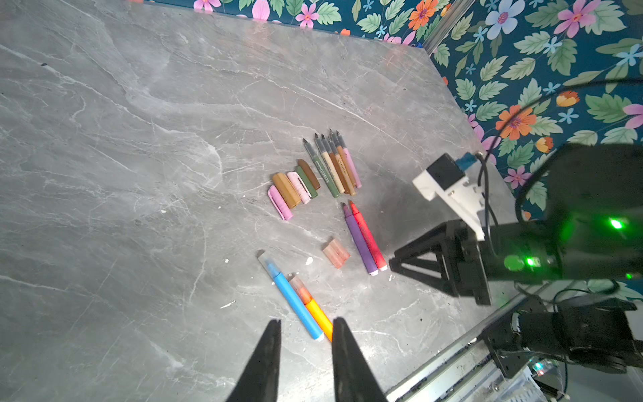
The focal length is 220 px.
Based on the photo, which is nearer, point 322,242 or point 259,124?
point 322,242

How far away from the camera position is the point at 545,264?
8.24 inches

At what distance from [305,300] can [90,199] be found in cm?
30.0

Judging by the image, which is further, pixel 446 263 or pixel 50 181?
pixel 50 181

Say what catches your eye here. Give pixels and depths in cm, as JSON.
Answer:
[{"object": "pulled pen caps", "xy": [290, 191], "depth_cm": 36.5}, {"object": "capped blue pen", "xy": [295, 302], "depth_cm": 30.4}, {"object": "bare pens", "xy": [332, 168], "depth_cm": 41.7}]

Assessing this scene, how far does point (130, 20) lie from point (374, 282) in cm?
61.2

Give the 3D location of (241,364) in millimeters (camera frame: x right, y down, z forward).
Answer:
(-80, 182, 270)

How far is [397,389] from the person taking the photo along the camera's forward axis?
0.32 metres

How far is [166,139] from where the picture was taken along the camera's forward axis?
0.34 metres

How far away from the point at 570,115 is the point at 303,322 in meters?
0.77

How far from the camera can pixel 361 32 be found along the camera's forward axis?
66.9 centimetres

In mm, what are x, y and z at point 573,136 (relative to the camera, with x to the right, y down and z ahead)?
(646, -153, 545)

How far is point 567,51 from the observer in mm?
530

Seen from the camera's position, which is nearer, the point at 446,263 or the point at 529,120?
the point at 446,263

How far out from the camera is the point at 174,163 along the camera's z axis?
0.33 meters

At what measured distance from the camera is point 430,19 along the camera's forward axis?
2.336 feet

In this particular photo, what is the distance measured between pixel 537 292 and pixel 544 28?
0.59 meters

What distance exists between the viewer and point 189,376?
0.821 feet
